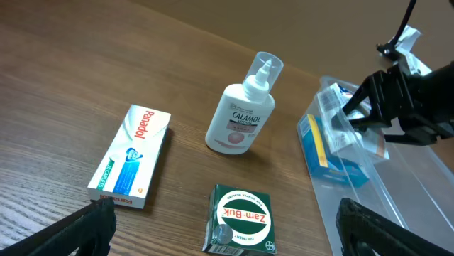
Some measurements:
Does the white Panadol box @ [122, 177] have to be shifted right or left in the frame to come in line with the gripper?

right

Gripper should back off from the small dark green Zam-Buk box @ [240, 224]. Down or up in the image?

up

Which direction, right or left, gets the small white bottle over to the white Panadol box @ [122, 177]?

left

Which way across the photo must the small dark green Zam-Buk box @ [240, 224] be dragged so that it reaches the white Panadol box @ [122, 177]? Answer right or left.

left

